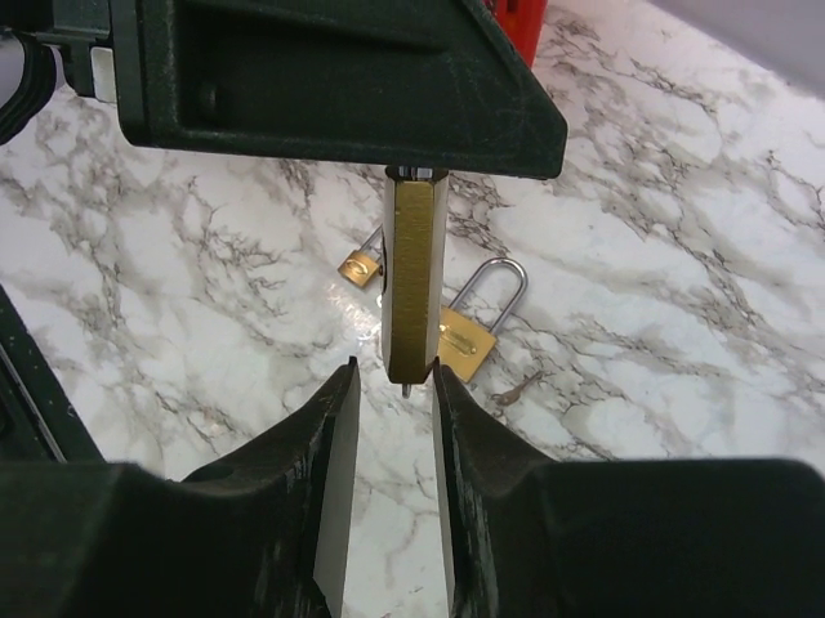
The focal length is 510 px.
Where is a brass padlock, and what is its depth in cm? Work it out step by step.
Pixel: (465, 341)
Opposite edges: (454, 300), (499, 327)
Apparent size = sqrt((499 - 454)**2 + (327 - 300)**2) = 52 px
Physical size ~ 4.6 cm
Distance = focal length * physical size / apparent size = 510 * 4.6 / 52 = 45.1 cm
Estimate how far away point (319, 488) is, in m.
0.087
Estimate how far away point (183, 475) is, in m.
0.422
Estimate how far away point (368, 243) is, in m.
0.471
